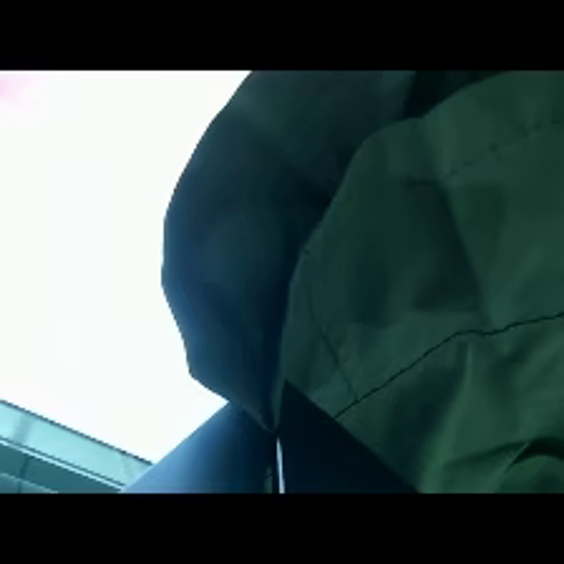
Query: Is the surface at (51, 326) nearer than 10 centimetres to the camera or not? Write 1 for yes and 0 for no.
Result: 0
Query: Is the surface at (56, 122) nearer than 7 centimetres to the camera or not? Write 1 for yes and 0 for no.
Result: 0
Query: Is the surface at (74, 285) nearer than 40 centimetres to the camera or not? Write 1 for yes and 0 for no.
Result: 1
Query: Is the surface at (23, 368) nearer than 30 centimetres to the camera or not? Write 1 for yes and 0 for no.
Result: 1
